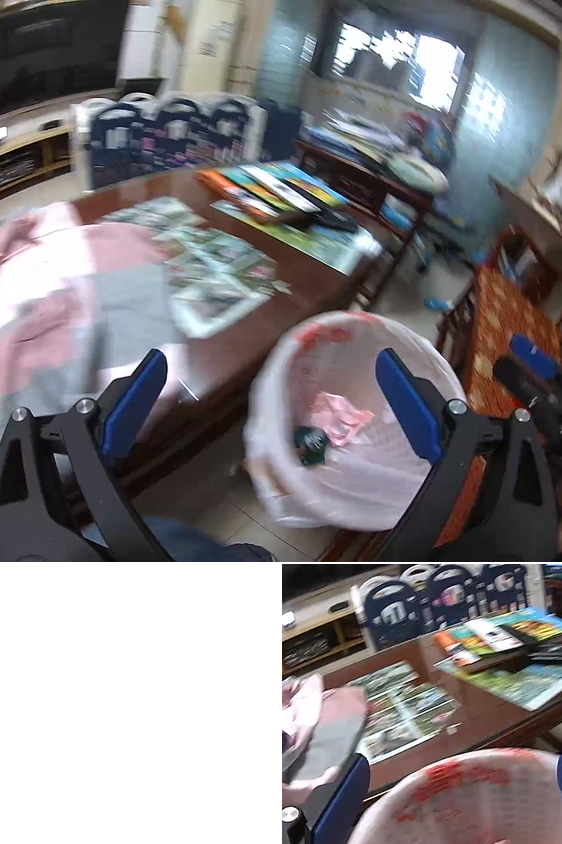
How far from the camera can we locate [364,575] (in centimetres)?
258.5

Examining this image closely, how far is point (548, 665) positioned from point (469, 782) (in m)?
0.296

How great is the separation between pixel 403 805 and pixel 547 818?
0.579 feet

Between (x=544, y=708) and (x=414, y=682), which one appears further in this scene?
(x=414, y=682)

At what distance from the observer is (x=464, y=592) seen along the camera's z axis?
5.463 feet

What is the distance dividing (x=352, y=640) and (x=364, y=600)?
0.987 meters

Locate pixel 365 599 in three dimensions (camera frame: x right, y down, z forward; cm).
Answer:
(-34.0, -58.9, 153.0)

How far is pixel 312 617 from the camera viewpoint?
8.291 feet

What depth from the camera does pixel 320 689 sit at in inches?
26.70

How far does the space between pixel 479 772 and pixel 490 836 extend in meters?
0.104

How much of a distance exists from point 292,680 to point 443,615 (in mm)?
1183

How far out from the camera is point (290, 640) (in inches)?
90.03

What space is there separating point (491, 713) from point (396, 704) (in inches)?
7.33

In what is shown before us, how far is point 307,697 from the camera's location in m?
0.654

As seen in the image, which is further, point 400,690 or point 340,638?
point 340,638

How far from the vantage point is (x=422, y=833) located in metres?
0.331

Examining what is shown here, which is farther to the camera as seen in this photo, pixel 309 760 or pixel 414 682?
pixel 414 682

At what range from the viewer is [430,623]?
5.583 feet

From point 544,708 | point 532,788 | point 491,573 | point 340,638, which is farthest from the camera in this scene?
point 340,638

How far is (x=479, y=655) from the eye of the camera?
21.51 inches

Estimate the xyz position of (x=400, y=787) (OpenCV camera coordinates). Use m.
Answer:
(-0.028, 0.099, 0.327)

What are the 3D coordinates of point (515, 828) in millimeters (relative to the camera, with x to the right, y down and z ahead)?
(119, 171, 340)

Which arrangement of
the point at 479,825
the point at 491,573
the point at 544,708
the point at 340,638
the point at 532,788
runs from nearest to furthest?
1. the point at 532,788
2. the point at 479,825
3. the point at 544,708
4. the point at 491,573
5. the point at 340,638
